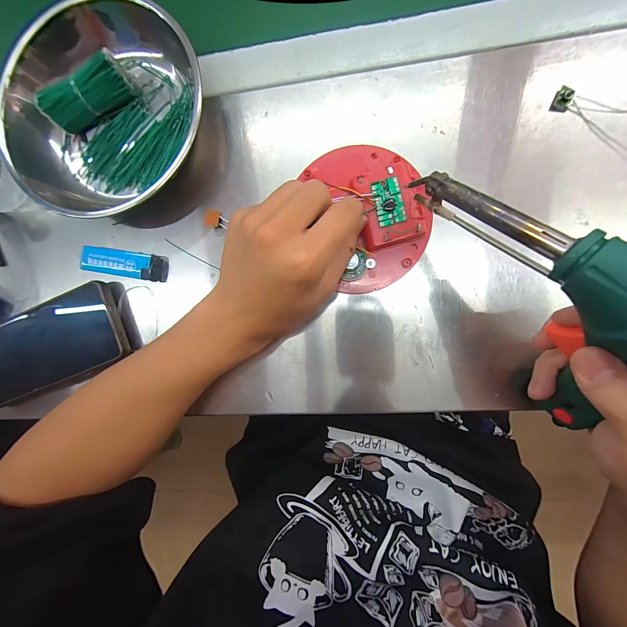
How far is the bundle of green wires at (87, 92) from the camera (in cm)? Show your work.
Endpoints: (49, 119), (124, 70)
Real size ≈ 8.1 cm
Size in the image = √((124 − 49)² + (119 − 70)²) = 90 px
Focal length ≈ 280 px
Distance from the camera = focal length × real size / size in the image = 280 × 8.1 / 90 = 25.2 cm
